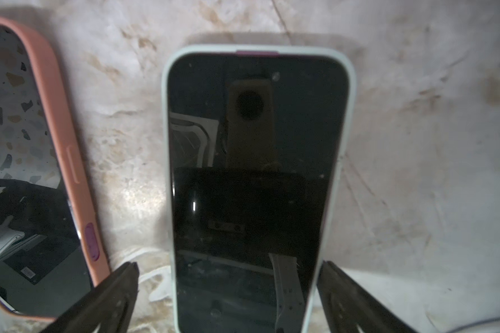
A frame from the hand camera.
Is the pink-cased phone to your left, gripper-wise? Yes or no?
yes
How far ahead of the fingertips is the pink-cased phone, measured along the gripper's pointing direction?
2.2 centimetres
